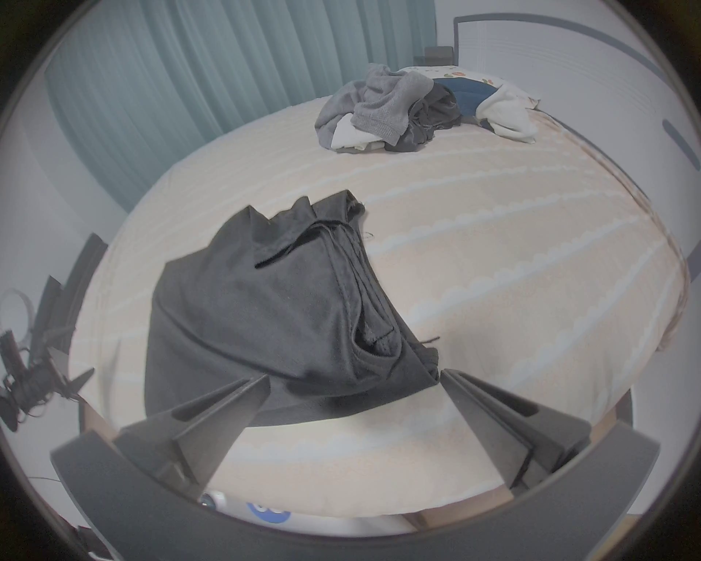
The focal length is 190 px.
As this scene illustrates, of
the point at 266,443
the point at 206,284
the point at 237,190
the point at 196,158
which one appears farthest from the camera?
the point at 196,158

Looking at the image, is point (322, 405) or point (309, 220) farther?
point (309, 220)

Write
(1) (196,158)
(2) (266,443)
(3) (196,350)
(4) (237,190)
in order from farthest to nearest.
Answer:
(1) (196,158), (4) (237,190), (3) (196,350), (2) (266,443)

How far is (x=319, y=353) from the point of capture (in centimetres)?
12.9

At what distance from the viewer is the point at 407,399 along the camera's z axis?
11.4cm

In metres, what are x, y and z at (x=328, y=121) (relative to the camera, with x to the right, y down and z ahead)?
(-0.045, -0.338, 0.329)

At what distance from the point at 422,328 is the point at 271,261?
0.152 m

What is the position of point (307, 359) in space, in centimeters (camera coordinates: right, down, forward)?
(-3.1, 5.6, 12.9)

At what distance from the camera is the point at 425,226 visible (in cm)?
18.8

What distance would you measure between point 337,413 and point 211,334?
0.445 ft

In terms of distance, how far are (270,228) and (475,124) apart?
0.524 m

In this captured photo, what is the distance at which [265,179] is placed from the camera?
31.5 centimetres

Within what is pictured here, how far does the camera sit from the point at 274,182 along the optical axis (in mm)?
298

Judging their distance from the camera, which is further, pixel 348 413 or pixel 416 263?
pixel 416 263

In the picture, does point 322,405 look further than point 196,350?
No

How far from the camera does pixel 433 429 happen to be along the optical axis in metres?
0.101

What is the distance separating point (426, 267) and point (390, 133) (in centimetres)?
22.7

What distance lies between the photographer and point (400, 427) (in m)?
0.106

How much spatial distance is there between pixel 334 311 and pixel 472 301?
0.113m

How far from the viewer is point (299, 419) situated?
0.380 ft

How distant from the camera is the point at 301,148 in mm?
363

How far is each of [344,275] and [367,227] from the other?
0.074 m

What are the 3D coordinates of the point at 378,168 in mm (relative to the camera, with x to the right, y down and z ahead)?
(44, -170, 260)
